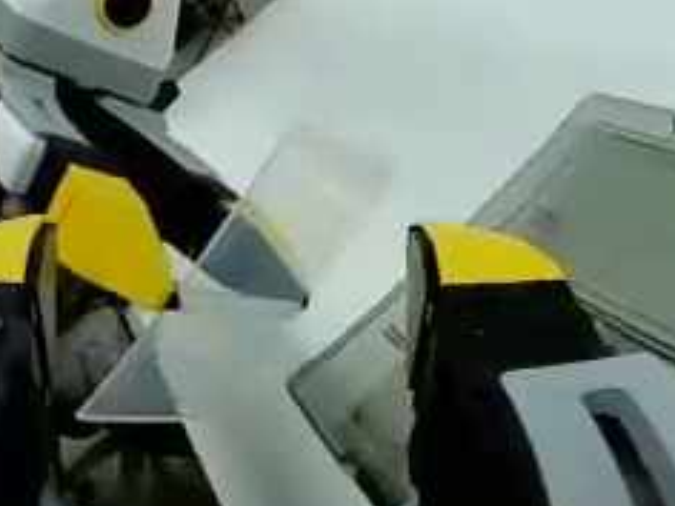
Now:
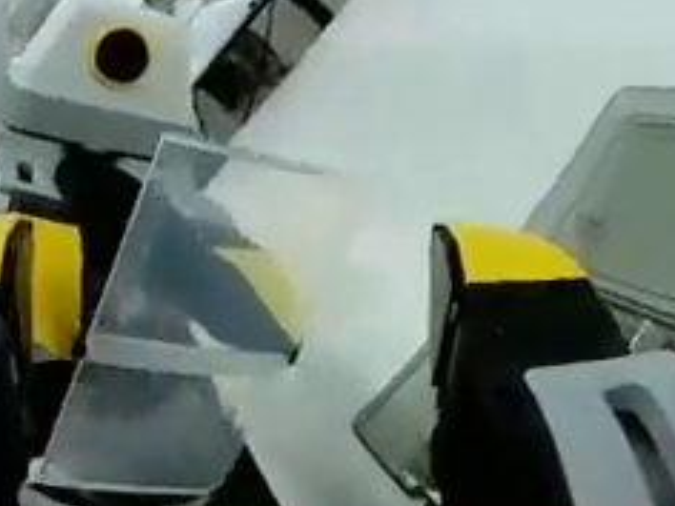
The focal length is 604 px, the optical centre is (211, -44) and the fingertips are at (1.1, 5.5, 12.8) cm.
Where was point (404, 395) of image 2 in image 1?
[342, 360]
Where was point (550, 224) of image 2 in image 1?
[506, 214]
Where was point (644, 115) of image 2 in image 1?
[611, 126]
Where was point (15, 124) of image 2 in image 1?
[13, 52]
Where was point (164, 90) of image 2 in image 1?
[155, 36]
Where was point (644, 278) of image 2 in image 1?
[599, 284]
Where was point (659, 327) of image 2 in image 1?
[612, 331]
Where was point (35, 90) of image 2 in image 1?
[40, 22]
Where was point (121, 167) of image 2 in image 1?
[105, 105]
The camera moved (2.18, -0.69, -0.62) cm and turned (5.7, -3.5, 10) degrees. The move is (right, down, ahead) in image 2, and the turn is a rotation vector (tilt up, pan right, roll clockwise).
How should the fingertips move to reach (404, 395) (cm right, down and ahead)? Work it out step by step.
Same point in image 1: (342, 360)
Lens distortion: too large to triangulate
Estimated depth ~ 22.9 cm
Right of the camera ~ 9.6 cm
Down from the camera ~ 21.8 cm
From the fingertips = (right, down, depth) - fingertips = (9.6, 21.8, 22.9) - (1.1, 5.5, 12.8) = (8.5, 16.3, 10.1) cm
Between the fingers? no
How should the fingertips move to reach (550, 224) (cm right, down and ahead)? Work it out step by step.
Same point in image 1: (506, 214)
Lens distortion: too large to triangulate
Estimated depth ~ 25.5 cm
Right of the camera ~ 17.6 cm
Down from the camera ~ 13.9 cm
From the fingertips = (right, down, depth) - fingertips = (17.6, 13.9, 25.5) - (1.1, 5.5, 12.8) = (16.5, 8.4, 12.7) cm
Between the fingers? no
